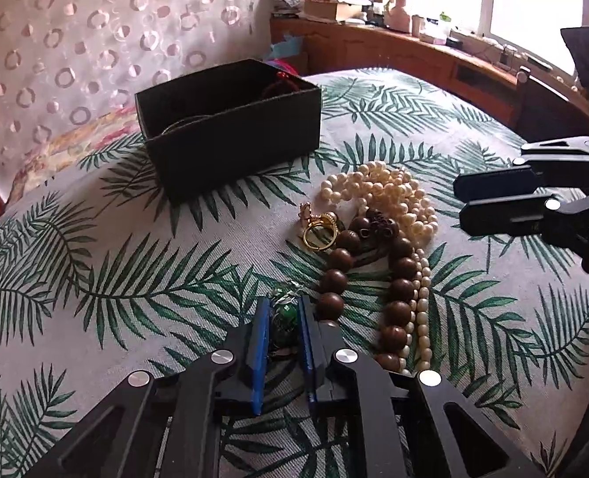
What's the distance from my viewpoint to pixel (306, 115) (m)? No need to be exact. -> 0.19
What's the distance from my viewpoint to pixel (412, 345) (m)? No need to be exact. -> 0.12
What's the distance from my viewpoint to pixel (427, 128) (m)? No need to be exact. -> 0.25
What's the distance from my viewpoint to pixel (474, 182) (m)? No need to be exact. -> 0.13
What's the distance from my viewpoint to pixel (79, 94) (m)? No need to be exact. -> 1.20
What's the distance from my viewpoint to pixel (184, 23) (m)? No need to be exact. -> 1.33
